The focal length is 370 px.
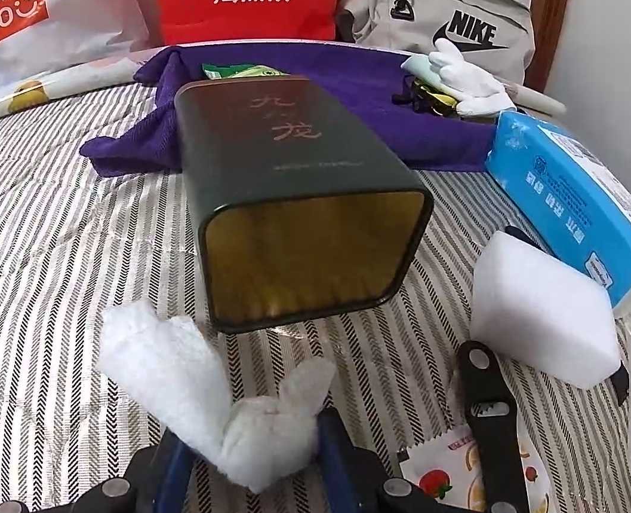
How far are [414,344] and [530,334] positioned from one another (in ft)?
0.175

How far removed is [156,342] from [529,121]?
11.16 inches

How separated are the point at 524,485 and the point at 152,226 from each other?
0.213m

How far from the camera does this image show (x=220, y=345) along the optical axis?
135mm

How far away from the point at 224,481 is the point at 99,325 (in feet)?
0.273

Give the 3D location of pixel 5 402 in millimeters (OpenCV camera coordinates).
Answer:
(-125, 54, 100)

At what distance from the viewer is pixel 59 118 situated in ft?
0.929

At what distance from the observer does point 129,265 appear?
0.160m

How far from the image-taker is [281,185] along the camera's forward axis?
4.18 inches

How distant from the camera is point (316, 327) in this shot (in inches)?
5.82

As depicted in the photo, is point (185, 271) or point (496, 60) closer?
point (185, 271)

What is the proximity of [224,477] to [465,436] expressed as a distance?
0.092 metres

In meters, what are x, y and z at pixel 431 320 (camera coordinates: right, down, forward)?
(0.054, 0.027, 0.161)

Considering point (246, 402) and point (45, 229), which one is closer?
point (246, 402)

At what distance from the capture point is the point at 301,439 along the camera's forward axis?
0.340ft

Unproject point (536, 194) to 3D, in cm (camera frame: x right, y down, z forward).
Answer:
(15.8, -5.0, 22.5)

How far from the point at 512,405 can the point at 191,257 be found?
0.160 m

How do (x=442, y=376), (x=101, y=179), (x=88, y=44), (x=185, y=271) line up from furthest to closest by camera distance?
(x=88, y=44), (x=101, y=179), (x=185, y=271), (x=442, y=376)

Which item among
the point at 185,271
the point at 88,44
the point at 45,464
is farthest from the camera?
the point at 88,44

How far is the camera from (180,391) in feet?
0.328

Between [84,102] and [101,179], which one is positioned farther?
[84,102]

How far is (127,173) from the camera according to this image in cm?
21.2

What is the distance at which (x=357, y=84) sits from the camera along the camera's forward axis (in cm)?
36.6
